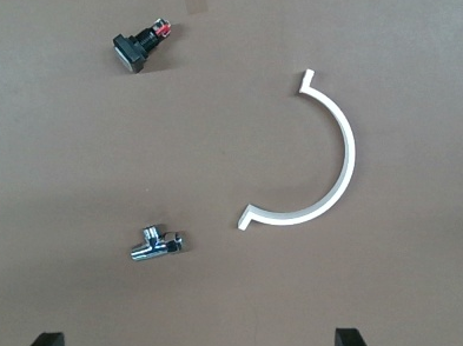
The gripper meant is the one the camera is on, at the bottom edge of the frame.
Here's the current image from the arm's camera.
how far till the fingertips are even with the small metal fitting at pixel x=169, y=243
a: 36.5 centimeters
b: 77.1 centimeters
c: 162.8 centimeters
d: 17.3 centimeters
a: 36.5 centimeters

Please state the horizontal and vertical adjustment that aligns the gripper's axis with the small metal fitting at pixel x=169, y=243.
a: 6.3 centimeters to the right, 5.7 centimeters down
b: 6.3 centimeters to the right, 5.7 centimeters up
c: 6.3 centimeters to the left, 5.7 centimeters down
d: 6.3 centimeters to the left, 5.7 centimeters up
c: 6.3 centimeters to the left, 5.7 centimeters down

